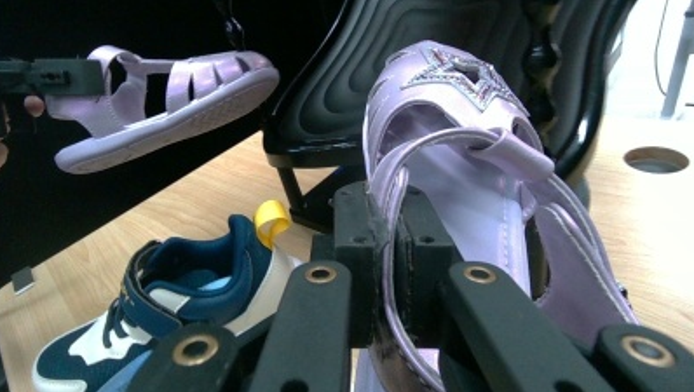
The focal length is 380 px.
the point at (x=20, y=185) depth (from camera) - 84.8 cm
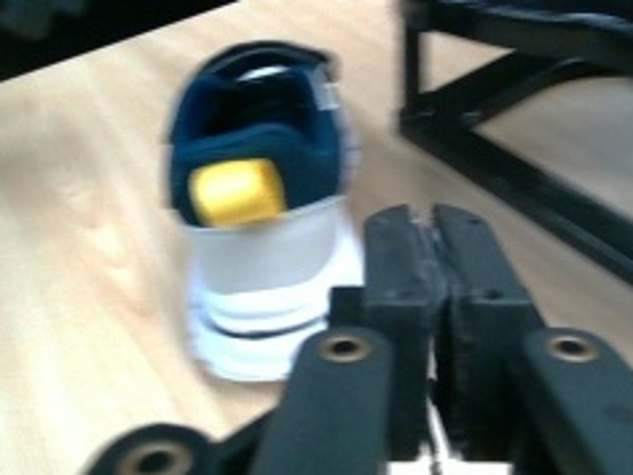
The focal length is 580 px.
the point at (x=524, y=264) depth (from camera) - 27.8 cm
